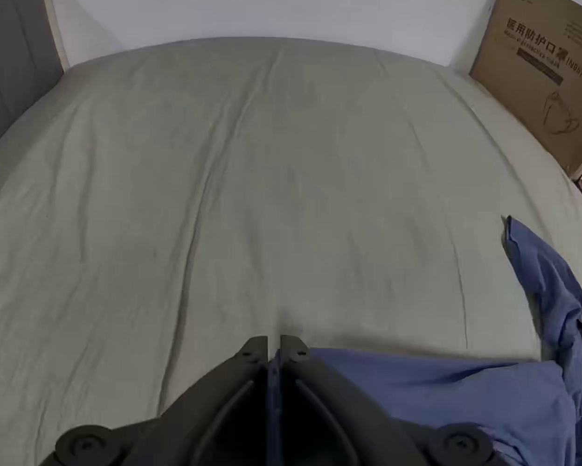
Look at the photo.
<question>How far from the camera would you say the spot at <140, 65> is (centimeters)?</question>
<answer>48.6 centimeters</answer>
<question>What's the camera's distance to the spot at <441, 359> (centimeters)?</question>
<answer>18.3 centimeters</answer>
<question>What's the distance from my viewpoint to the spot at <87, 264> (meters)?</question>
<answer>0.197 meters</answer>
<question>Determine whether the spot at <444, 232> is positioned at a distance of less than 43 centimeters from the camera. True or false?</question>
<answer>True</answer>
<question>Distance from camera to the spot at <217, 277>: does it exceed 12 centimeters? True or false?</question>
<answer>True</answer>
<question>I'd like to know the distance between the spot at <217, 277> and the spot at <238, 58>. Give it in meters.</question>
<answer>0.523 meters</answer>
